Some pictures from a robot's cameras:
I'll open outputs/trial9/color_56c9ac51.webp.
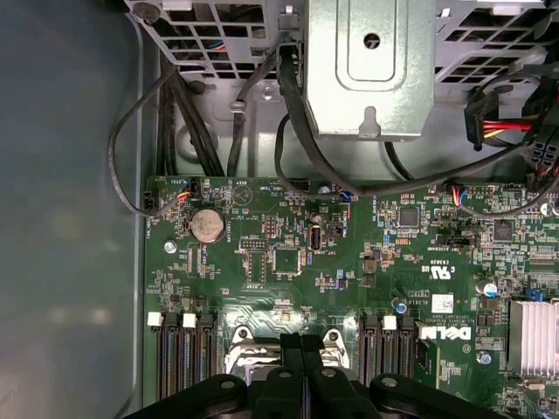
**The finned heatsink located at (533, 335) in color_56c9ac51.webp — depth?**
Roughly 200 millimeters

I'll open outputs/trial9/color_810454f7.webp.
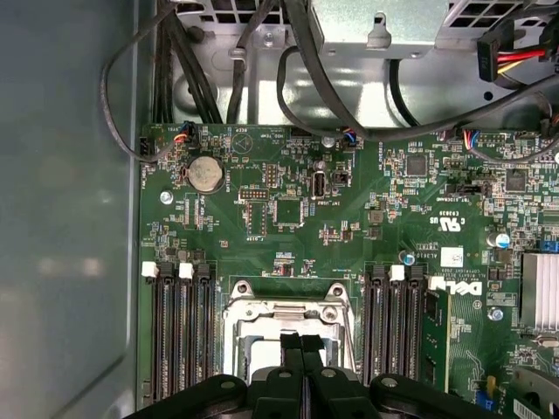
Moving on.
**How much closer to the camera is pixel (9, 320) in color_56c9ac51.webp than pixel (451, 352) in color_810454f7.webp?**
88 millimeters

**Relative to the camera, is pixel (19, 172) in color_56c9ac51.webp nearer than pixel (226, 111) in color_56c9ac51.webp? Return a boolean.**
True

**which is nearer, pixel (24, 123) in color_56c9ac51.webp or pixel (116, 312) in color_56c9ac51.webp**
Pixel (24, 123) in color_56c9ac51.webp

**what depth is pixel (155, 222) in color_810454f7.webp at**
Roughly 205 millimeters

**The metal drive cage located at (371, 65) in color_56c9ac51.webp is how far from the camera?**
Roughly 130 millimeters

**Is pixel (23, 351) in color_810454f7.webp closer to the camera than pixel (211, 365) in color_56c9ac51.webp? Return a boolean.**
True

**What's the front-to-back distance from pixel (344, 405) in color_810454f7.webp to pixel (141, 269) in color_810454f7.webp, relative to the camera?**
Roughly 112 millimeters

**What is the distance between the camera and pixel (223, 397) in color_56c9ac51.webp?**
Roughly 99 millimeters

